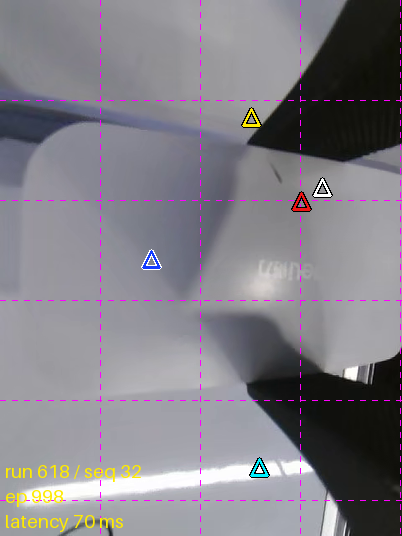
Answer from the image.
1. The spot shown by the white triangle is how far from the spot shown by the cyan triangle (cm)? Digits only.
18.7
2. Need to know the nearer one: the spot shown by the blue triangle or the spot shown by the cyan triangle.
spot shown by the blue triangle
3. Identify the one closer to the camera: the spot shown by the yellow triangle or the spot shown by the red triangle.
spot shown by the red triangle
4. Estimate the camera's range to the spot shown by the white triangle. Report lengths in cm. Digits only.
11.1
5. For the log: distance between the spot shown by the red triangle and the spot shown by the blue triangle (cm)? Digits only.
4.4
